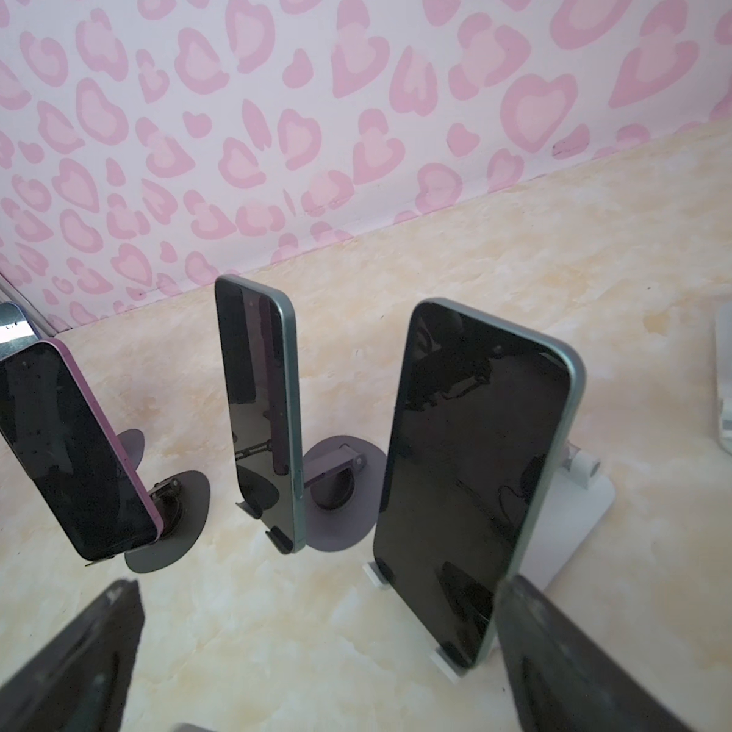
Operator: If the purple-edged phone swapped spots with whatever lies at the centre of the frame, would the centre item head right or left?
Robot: left
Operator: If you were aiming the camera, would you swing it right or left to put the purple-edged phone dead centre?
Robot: left
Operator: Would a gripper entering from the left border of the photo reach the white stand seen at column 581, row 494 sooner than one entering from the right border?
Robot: no
